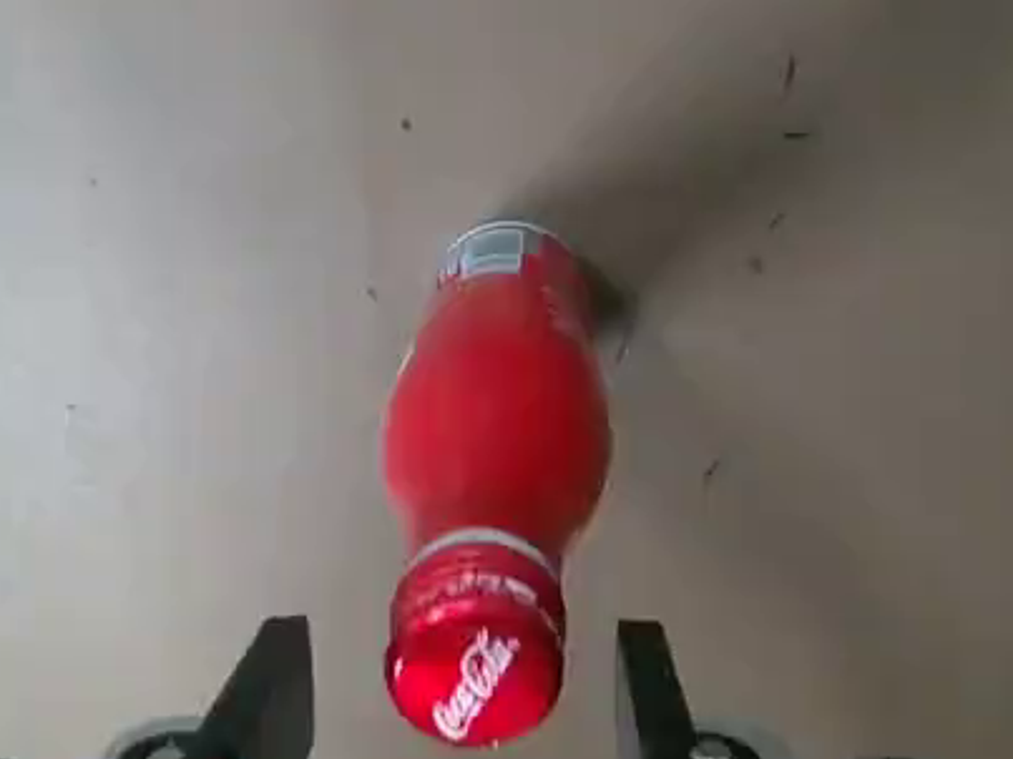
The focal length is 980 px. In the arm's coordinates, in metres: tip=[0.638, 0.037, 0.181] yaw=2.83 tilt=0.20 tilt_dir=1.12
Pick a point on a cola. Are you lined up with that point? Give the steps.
Cola: pixel (496, 441)
Spot straight below the gripper: (468, 659)
Error right in the picture ≈ 0.002 m
Error up in the picture ≈ 0.021 m
Picture right, in the arm's axes = (cos(yaw), sin(yaw)) = (cos(2.83), sin(2.83)) = (-0.952, 0.307)
Picture up, in the arm's axes = (-sin(yaw), cos(yaw)) = (-0.307, -0.952)
Move = error right × picture right + error up × picture up = 0.002 × (-0.952, 0.307) + 0.021 × (-0.307, -0.952) = (-0.008, -0.019) m
Target = tip + move = (0.638, 0.037) + (-0.008, -0.019) = (0.630, 0.018) m
Distance to move = √((-0.008)² + (-0.019)²) = 0.021 m
Lined up (within 0.02 m)? 0.021 ≥ 0.02, so no
